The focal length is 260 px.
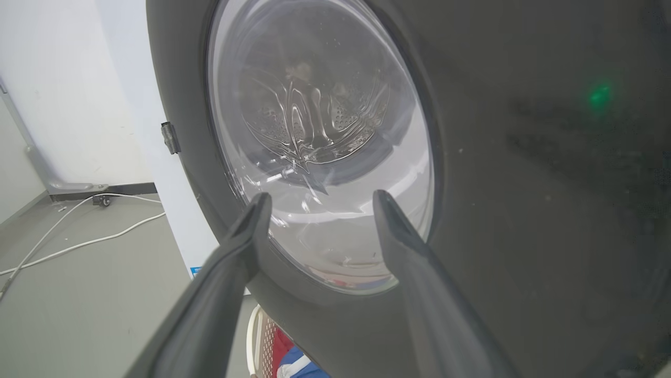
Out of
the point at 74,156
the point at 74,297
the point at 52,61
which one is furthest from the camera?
the point at 74,156

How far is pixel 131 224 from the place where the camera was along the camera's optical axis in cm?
90.1

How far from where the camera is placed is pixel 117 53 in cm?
34.1

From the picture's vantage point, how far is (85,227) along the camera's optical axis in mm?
884

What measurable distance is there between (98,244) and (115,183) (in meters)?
0.306

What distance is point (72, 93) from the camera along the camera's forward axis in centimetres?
82.4

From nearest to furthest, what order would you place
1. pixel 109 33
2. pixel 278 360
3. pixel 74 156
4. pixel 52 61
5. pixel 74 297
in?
pixel 109 33, pixel 278 360, pixel 74 297, pixel 52 61, pixel 74 156

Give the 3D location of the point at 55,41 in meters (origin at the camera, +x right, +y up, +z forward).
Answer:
(-0.857, 0.438, 0.739)

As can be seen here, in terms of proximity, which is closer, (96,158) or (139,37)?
(139,37)

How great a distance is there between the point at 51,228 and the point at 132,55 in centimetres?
95.7

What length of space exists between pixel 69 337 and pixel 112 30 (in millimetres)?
682

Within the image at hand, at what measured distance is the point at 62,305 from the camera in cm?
62.3

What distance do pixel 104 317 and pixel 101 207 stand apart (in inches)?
22.36

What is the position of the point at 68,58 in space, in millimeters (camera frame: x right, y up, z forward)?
(-842, 397, 771)

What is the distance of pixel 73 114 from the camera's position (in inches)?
33.78

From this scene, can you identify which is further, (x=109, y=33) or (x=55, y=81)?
(x=55, y=81)

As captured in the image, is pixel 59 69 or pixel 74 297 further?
pixel 59 69

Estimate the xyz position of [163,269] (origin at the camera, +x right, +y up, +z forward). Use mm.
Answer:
(-489, -252, 733)

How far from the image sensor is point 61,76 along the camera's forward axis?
0.793 metres

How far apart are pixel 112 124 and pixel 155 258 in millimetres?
526

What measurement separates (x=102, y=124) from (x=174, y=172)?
74.8 cm

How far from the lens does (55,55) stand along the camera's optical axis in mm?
759

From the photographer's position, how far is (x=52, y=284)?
675 millimetres
